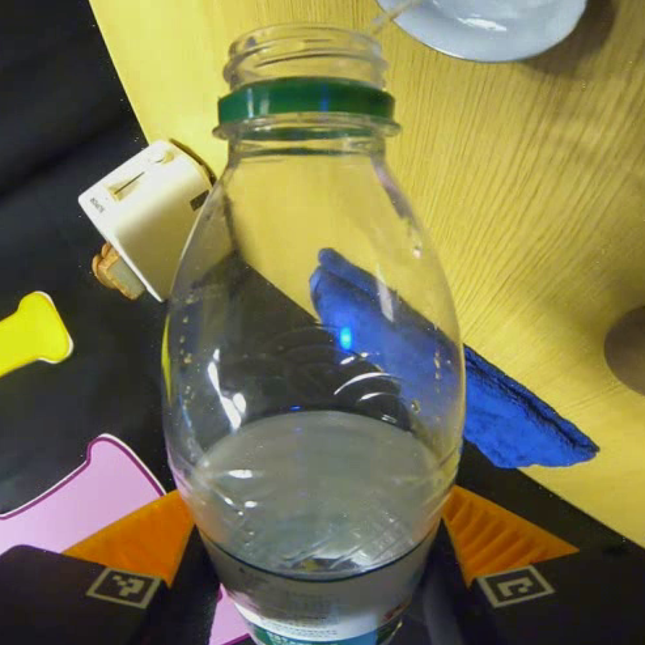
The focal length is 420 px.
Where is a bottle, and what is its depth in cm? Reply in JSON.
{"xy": [310, 336], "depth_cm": 7.3}
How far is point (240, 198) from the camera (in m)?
0.08
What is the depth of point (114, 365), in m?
0.56
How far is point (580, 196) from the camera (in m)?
0.15
